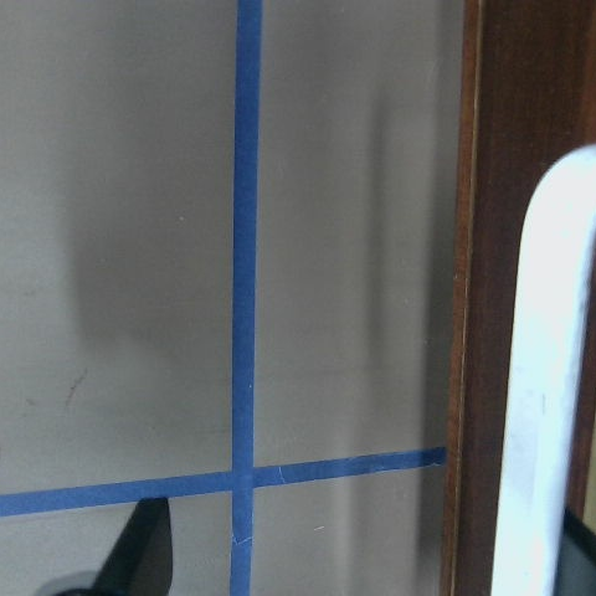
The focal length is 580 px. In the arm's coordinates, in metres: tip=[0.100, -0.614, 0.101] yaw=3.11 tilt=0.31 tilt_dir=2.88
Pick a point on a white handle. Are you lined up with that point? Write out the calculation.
White handle: pixel (571, 199)
Where the gripper would land: (258, 390)
Error right in the picture ≈ 0.039 m
Error up in the picture ≈ 0.083 m
Picture right, in the arm's axes = (cos(yaw), sin(yaw)) = (cos(3.11), sin(3.11)) = (-1.000, 0.032)
Picture up, in the arm's axes = (-sin(yaw), cos(yaw)) = (-0.032, -1.000)
Move = error right * picture right + error up * picture up = 0.039 * (-1.000, 0.032) + 0.083 * (-0.032, -1.000) = (-0.042, -0.082) m
Target = tip + move = (0.100, -0.614) + (-0.042, -0.082) = (0.058, -0.696) m
Distance to move = sqrt((-0.042)^2 + (-0.082)^2) = 0.092 m
Lined up (within 0.02 m)? 0.092 >= 0.02, so no
